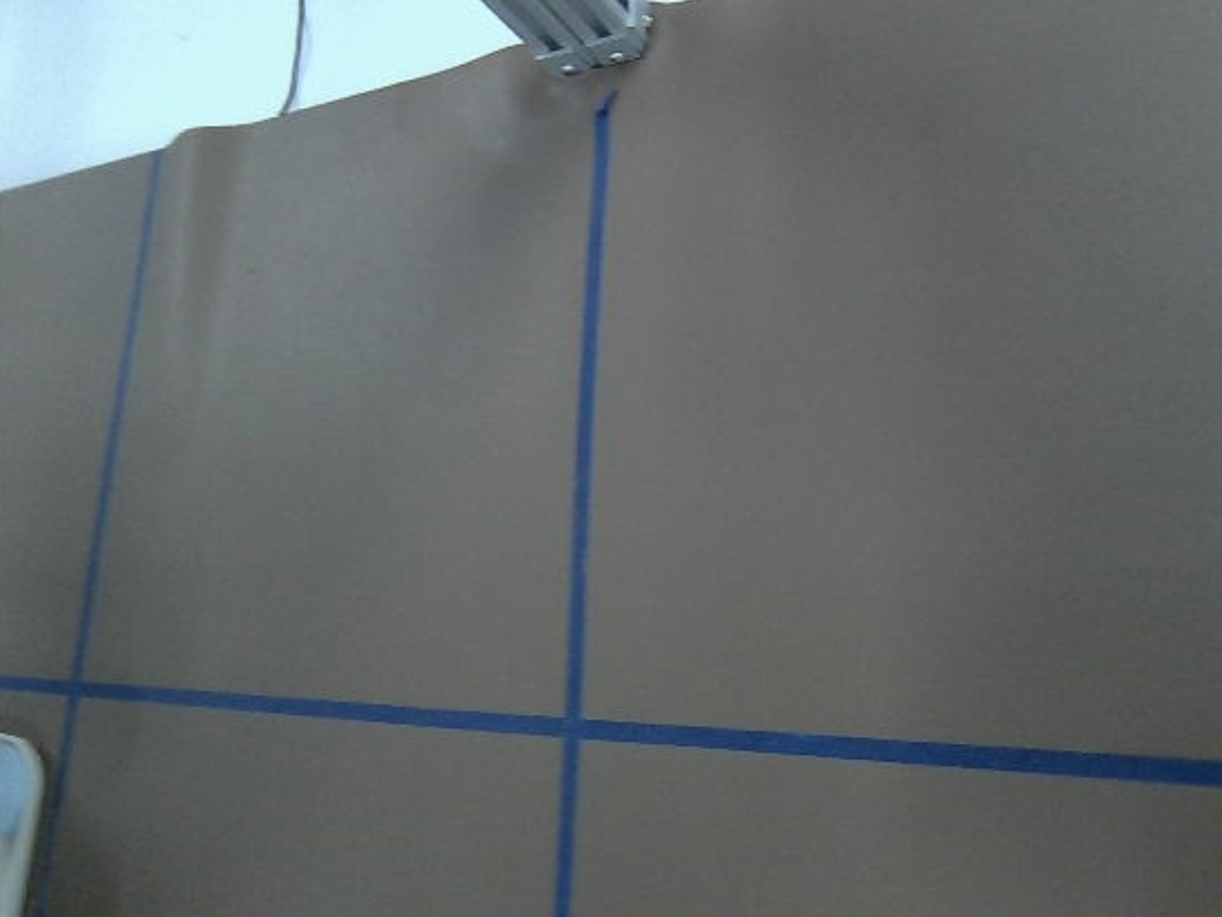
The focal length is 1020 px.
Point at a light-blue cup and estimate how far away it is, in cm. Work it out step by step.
Position in the image: (7, 774)
Edges: (6, 743), (6, 833)
Apparent size = 833 - 743 = 90 px
True size: about 5.8 cm
Distance = focal length * true size / apparent size = 1020 * 5.8 / 90 = 65.7 cm
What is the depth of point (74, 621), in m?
0.706
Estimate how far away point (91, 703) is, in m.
0.680
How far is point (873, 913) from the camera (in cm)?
43.5
